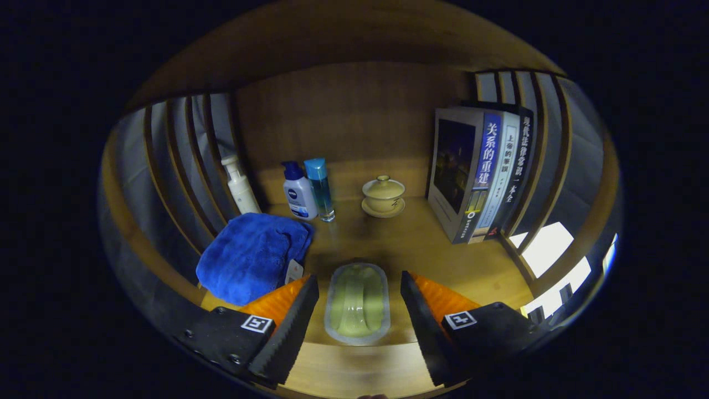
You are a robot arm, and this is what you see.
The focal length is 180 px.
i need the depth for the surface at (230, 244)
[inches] 9.2in
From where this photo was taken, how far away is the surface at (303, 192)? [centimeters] 34.0cm
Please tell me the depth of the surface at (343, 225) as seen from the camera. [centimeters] 36.8cm
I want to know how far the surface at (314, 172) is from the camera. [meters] 0.309m
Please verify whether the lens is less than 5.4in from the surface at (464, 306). Yes
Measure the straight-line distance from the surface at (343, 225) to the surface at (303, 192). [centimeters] 11.1cm
